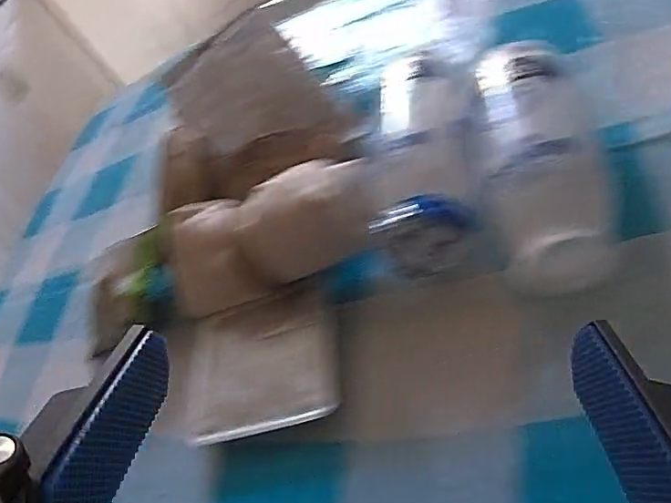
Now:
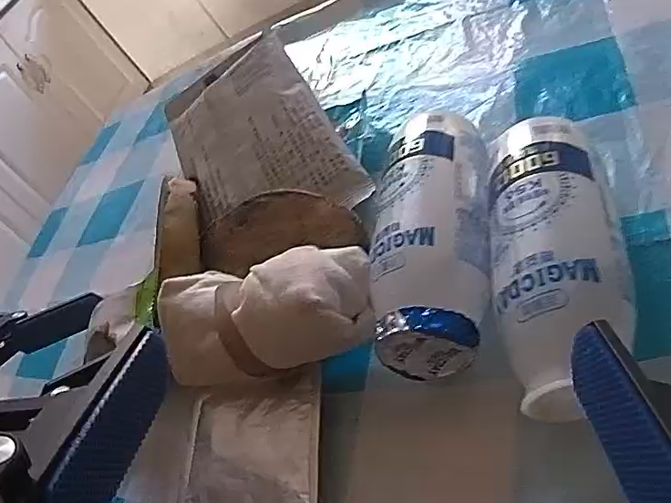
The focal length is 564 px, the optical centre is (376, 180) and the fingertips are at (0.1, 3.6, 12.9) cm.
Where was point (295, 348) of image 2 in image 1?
[307, 250]
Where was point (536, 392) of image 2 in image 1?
[530, 250]
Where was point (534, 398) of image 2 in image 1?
[529, 253]
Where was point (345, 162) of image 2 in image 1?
[336, 109]
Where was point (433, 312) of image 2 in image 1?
[431, 201]
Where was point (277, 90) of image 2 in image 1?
[269, 51]
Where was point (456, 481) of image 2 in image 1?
[463, 364]
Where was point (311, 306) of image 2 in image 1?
[321, 204]
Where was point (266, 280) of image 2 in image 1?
[278, 188]
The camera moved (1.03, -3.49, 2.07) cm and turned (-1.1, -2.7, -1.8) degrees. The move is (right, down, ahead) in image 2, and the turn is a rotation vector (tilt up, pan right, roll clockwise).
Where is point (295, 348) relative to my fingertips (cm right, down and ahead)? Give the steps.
In image 1: (307, 250)
Lens distortion: small
With the camera's turn undone = (307, 250) rotated by (1.1, 2.7, 1.8) degrees = (332, 237)
Shift in y = 237 - 348 = -111 px
Pixels from centre = 237 - 180 = 57 px
Depth = (focal length * move down - pixels from centre * move ahead) / shift = (564 * (-3.49) - 57 * 2.07) / (-111) = (-1968.36 - 117.99) / (-111) = -2086.35 / (-111) = 18.8 cm
Right of the camera: about -2.8 cm
Down from the camera: about 5.8 cm
Offset = (right, down, depth) - fingertips = (-2.8, 5.8, 18.8) - (0.1, 3.6, 12.9) = (-2.9, 2.2, 5.9) cm
Between the fingers? no
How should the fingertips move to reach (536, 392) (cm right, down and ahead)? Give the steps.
In image 1: (530, 250)
Lens distortion: too large to triangulate
Depth: about 13.8 cm
Right of the camera: about 4.2 cm
Down from the camera: about 5.6 cm
Offset = (right, down, depth) - fingertips = (4.2, 5.6, 13.8) - (0.1, 3.6, 12.9) = (4.1, 2.0, 0.9) cm
Between the fingers? no
